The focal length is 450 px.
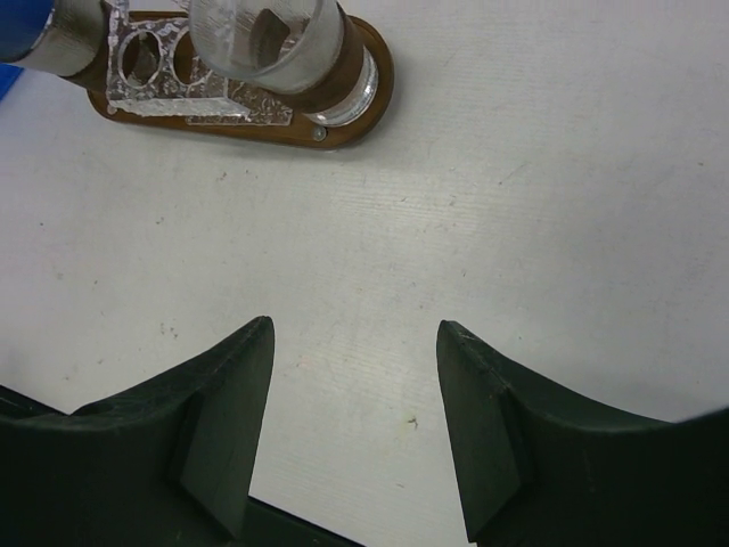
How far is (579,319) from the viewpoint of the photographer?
0.30 metres

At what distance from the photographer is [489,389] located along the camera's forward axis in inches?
3.57

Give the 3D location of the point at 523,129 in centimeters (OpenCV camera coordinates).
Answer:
(11.2, -9.9, 31.0)

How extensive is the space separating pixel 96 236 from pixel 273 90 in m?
0.30

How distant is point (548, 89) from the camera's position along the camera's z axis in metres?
0.30

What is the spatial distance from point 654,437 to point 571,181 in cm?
29.1

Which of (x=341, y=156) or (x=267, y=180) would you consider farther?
(x=267, y=180)

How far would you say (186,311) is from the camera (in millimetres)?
409

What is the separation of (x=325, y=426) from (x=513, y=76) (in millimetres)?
298

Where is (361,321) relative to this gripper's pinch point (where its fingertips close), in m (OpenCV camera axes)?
(0.003, 0.020, 0.200)

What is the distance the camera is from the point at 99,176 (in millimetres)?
450

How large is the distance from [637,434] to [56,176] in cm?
56.8

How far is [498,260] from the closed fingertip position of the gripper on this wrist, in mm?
195

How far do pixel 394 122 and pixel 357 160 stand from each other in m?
0.04

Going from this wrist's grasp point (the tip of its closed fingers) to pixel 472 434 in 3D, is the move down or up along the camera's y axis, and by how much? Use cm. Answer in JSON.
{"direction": "down", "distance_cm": 1.9}

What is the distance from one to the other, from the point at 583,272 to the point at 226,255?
0.28 metres

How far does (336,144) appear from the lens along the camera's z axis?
0.33 meters

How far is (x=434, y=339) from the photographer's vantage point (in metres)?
0.33

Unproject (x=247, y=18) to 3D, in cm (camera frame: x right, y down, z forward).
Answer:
(-6.9, -15.3, 27.0)

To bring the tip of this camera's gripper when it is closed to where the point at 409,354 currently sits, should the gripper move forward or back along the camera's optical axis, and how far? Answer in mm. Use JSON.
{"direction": "forward", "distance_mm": 187}

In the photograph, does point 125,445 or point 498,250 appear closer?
point 125,445

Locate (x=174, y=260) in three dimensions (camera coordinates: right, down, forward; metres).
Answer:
(-0.173, -0.011, 0.414)

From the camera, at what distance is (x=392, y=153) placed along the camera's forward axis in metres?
0.34

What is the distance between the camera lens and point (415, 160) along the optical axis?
0.34 m

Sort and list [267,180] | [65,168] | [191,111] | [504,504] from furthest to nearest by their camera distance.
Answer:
[65,168]
[267,180]
[191,111]
[504,504]

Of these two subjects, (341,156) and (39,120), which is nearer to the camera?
(341,156)

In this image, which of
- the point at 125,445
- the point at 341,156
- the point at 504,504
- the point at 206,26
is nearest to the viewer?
the point at 125,445
